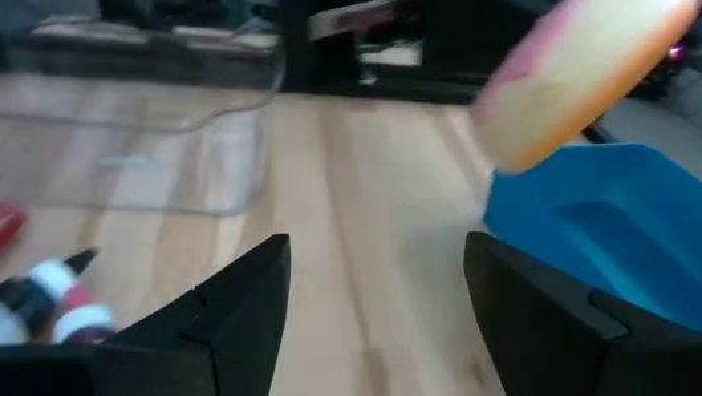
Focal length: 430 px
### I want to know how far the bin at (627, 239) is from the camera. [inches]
I'd estimate 16.4 in.

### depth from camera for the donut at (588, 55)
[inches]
5.0 in or so.

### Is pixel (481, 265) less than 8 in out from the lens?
yes

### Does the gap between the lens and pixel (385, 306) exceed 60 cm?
no

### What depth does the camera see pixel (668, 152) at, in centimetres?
It's 249.0 cm away.

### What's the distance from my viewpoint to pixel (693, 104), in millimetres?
The camera is 3020 mm from pixel (693, 104).

